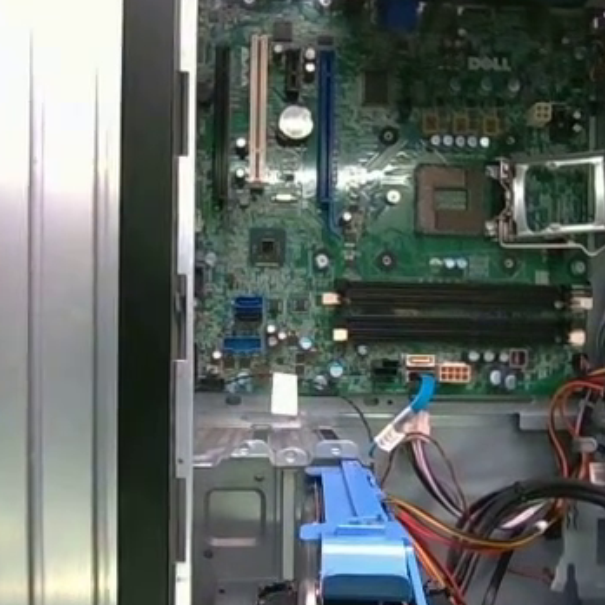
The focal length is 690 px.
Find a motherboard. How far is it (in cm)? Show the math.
Position in the image: (364, 126)
Endpoints: (389, 393), (398, 13)
Apparent span = √((398 - 389)² + (393 - 13)²) = 380 px
Actual span ≈ 22.9 cm
Distance = focal length × actual span / apparent span = 690 × 22.9 / 380 = 41.6 cm
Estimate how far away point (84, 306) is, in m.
0.420
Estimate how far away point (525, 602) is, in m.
0.435
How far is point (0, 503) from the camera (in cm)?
41.8
